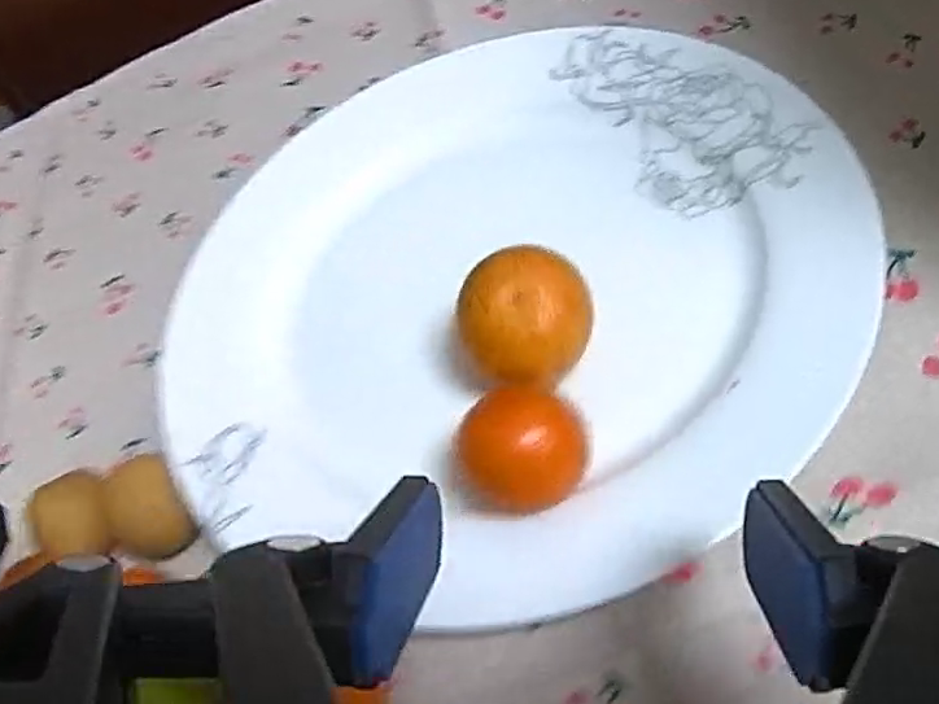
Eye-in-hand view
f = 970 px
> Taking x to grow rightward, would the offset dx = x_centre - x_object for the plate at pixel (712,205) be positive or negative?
negative
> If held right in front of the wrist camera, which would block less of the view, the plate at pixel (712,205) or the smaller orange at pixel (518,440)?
the smaller orange
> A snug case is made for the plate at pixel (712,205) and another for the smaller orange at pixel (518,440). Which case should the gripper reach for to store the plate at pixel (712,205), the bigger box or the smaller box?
the bigger box
